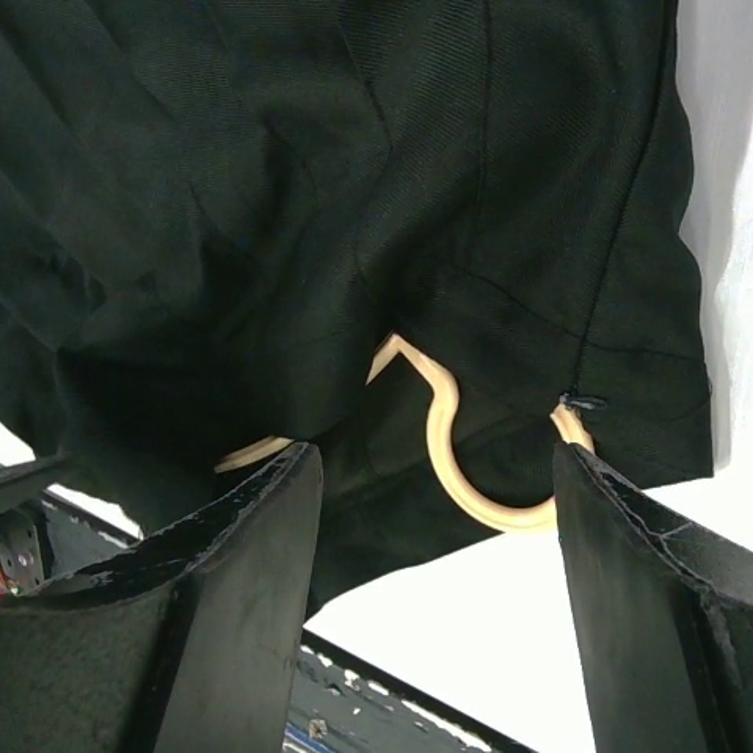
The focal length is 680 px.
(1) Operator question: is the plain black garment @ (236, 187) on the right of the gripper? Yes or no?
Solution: no
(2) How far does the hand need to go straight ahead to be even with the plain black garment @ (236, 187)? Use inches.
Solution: 5.0 inches
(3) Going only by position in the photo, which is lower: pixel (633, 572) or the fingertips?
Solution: pixel (633, 572)
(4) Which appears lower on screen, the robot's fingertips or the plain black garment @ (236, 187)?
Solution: the robot's fingertips
